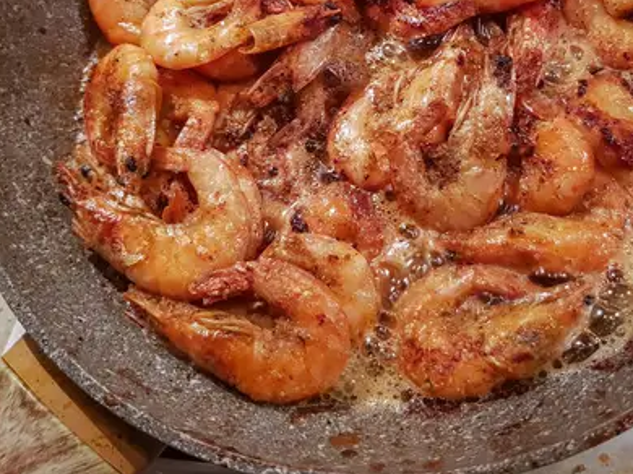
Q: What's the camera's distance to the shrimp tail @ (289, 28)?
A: Along the camera's viewing axis, the shrimp tail @ (289, 28) is 18.0 inches out.
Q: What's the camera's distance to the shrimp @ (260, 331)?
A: Along the camera's viewing axis, the shrimp @ (260, 331) is 16.3 inches out.
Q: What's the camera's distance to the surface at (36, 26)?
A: Along the camera's viewing axis, the surface at (36, 26) is 18.4 inches out.
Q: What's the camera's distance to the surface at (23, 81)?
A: Along the camera's viewing axis, the surface at (23, 81) is 18.1 inches out.
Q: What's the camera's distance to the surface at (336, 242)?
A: Along the camera's viewing axis, the surface at (336, 242) is 16.9 inches out.
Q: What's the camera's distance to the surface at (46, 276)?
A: Along the camera's viewing axis, the surface at (46, 276) is 16.9 inches out.
